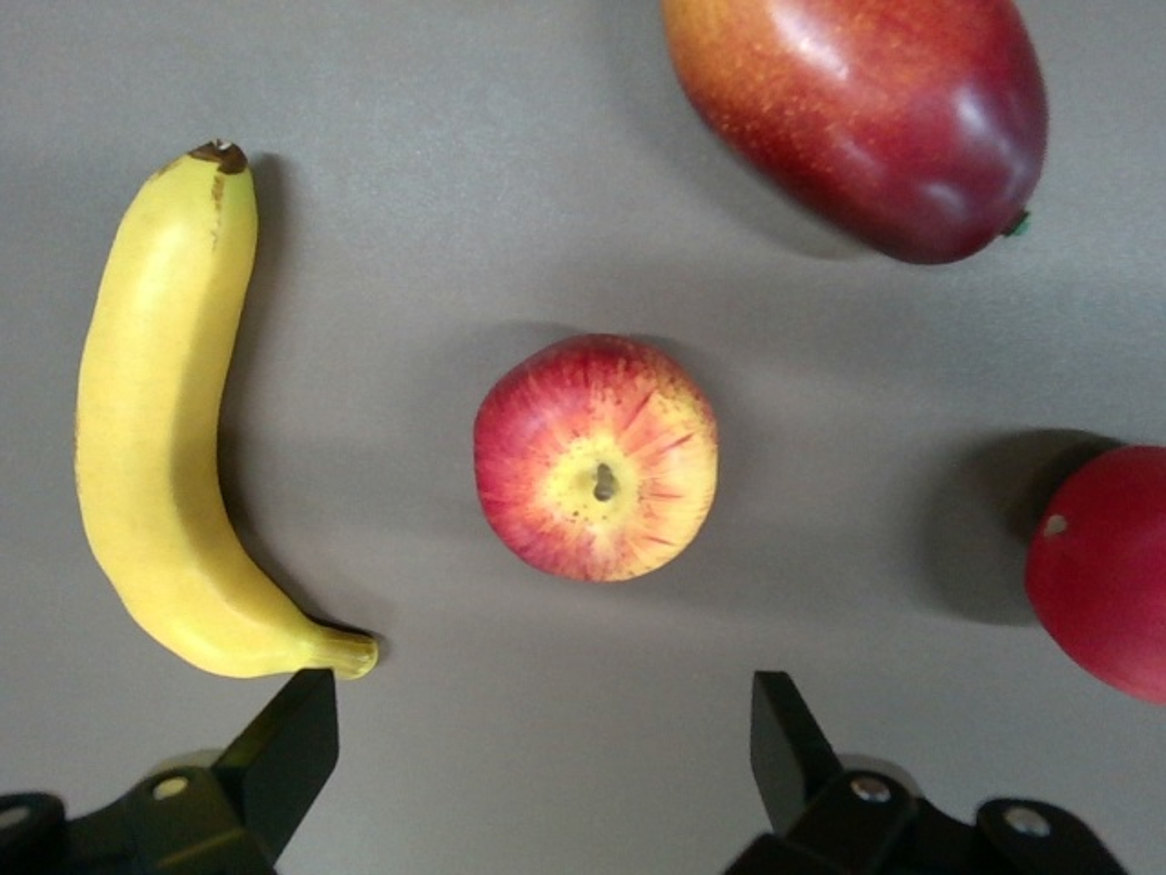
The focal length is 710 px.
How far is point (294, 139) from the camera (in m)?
0.231
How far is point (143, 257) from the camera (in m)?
0.209
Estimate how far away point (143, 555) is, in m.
0.236
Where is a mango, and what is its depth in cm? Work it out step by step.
Location: (857, 110)
Edges: (715, 132), (1046, 132)
Size in the image = 1046 - 715 = 331 px
Real size ≈ 8.3 cm
Distance = focal length · real size / size in the image = 710 · 8.3 / 331 = 17.8 cm
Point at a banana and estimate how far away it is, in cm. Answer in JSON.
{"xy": [155, 420], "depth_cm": 22.4}
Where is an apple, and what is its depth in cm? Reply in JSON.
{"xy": [596, 458], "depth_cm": 19.1}
